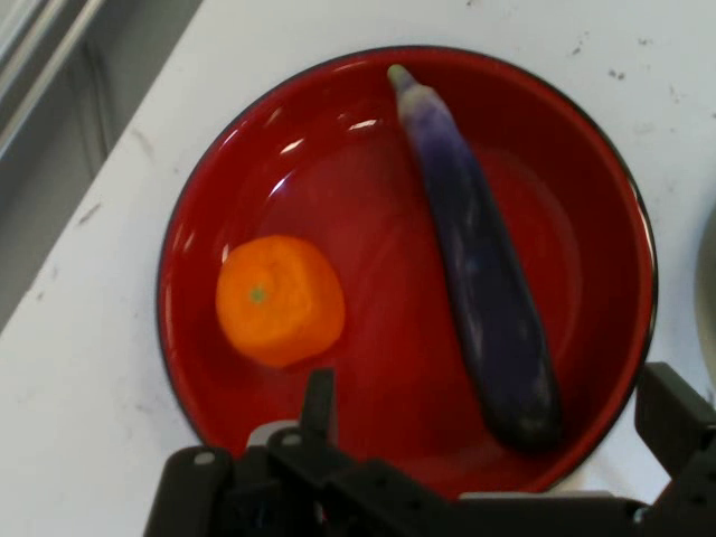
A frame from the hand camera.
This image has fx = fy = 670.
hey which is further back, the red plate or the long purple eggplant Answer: The red plate.
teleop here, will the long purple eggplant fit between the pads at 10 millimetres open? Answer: Nope.
